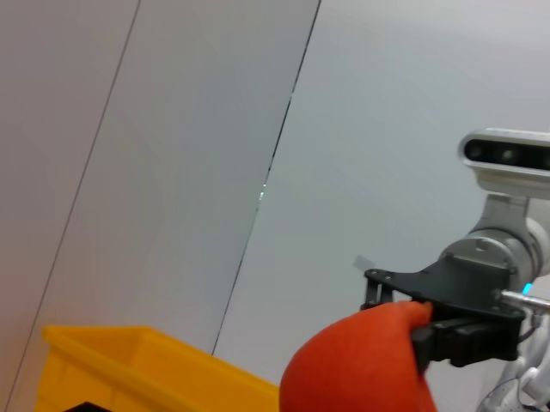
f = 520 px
the depth at the surface at [214, 394]? I need it in centimetres.

52.7cm

the camera and the surface at [43, 26] more than 89cm apart?

No

Work out whether the surface at [451, 21] or the surface at [115, 73] is the more distant one.

The surface at [451, 21]

Do you think the surface at [414, 164] or the surface at [157, 96] is closer to the camera?

The surface at [157, 96]

How far would I have to move to get from the surface at [157, 96] to the surface at [414, 164] in a straight line? I need it in centimetres.

43.4cm

